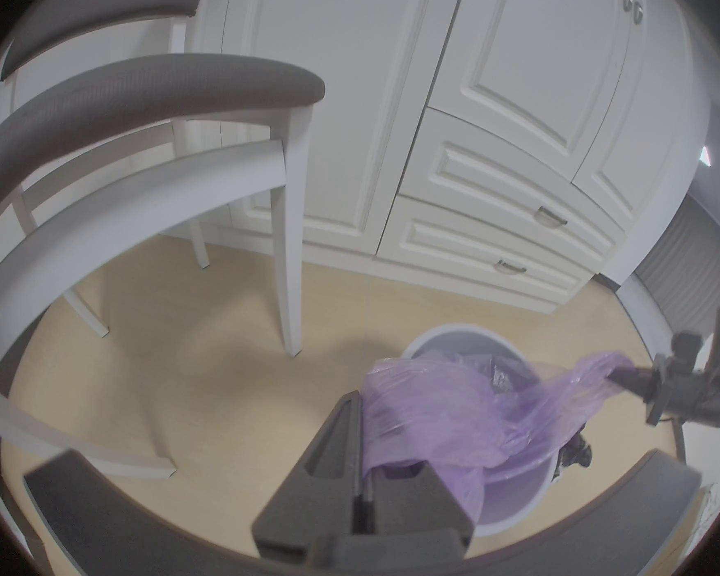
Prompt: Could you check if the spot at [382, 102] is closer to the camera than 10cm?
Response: no

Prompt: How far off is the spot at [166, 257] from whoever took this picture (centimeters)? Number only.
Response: 50.2

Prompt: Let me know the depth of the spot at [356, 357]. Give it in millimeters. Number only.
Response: 448

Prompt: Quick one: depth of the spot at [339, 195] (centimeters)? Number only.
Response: 44.7

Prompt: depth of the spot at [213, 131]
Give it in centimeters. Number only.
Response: 33.3

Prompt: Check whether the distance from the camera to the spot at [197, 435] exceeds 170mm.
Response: yes

